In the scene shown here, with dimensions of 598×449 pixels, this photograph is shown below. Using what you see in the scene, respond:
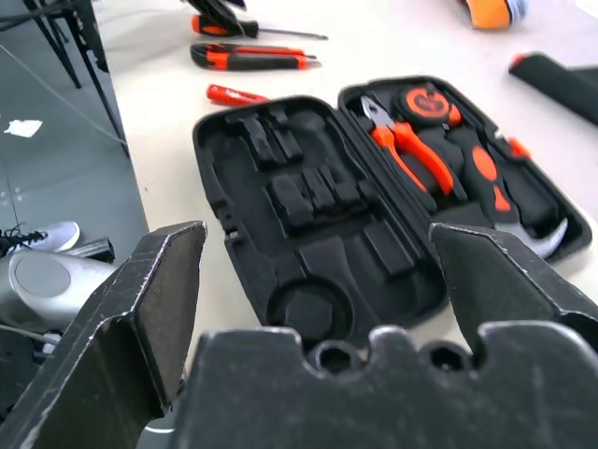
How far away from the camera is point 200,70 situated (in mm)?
422

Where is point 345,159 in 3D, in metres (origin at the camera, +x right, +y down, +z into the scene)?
(0.046, -0.057, 0.335)

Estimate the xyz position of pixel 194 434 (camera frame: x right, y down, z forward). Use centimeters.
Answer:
(-1.1, 2.4, 4.2)

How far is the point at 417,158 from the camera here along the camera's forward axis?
344 mm

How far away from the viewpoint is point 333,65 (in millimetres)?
449

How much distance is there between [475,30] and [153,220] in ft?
1.717

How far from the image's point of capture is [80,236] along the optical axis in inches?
42.92

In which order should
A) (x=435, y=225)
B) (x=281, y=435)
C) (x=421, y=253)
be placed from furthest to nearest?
(x=421, y=253) → (x=435, y=225) → (x=281, y=435)

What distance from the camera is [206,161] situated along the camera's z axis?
30.7 centimetres

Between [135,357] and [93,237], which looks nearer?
[135,357]

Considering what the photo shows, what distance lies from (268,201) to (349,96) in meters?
0.151

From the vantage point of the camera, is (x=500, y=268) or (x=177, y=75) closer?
(x=500, y=268)

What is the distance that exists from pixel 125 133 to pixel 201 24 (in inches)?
7.71

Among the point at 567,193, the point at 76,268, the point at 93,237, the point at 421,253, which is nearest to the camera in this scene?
the point at 421,253

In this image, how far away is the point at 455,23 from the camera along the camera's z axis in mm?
541

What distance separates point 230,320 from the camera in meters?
0.252

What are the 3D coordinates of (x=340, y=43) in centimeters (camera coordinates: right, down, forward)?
(6.1, -23.3, 48.0)

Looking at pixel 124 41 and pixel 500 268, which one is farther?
pixel 124 41

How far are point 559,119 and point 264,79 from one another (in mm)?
338

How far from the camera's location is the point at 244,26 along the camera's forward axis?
0.464 metres

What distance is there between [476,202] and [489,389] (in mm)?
304

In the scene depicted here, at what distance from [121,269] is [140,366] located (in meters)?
0.017

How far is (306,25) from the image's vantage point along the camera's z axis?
0.501m
